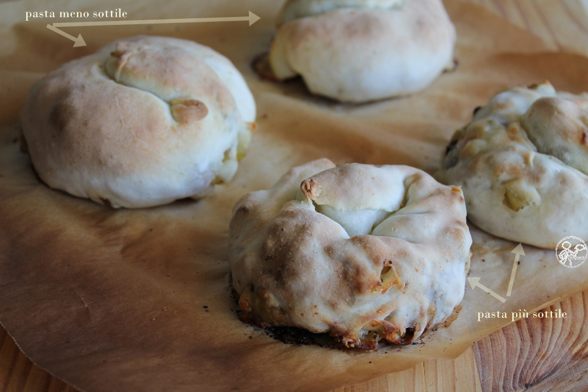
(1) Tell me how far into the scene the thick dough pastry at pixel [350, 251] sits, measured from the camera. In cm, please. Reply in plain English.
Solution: The z-distance from the camera to the thick dough pastry at pixel [350, 251] is 32.2 cm.
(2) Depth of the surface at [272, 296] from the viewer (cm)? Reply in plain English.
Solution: The surface at [272, 296] lies at roughly 32.5 cm from the camera.
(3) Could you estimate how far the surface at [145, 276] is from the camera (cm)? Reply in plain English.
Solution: The distance from the camera to the surface at [145, 276] is 36.1 cm.
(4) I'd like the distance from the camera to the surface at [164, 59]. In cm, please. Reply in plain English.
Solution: From the lens, the surface at [164, 59] is about 40.4 cm away.
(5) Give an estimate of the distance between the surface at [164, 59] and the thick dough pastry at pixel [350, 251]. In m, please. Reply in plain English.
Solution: The surface at [164, 59] and the thick dough pastry at pixel [350, 251] are 0.152 m apart.
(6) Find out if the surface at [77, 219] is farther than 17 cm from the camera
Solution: yep
